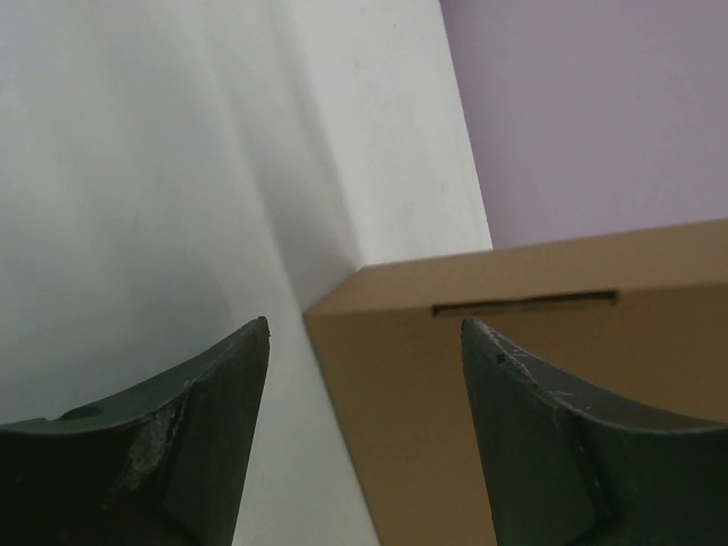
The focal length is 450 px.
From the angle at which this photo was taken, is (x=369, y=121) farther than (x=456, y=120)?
No

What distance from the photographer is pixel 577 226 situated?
61.2 centimetres

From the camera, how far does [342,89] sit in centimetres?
24.3

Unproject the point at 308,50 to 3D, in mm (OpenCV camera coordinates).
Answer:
(-27, -108, 214)

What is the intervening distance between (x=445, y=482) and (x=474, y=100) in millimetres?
533

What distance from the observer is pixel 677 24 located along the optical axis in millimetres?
496

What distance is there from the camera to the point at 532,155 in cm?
59.8

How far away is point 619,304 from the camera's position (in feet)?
0.433

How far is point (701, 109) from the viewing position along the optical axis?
516mm

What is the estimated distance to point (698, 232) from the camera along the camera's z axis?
0.515ft

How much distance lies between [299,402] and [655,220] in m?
0.584

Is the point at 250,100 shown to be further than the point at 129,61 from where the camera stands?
Yes

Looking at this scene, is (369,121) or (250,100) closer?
(250,100)

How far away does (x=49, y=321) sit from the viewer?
0.097 meters

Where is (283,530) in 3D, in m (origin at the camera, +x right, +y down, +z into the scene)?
(-0.029, 0.091, 0.155)

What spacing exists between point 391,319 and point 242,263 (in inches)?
2.31

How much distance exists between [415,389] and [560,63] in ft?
1.746
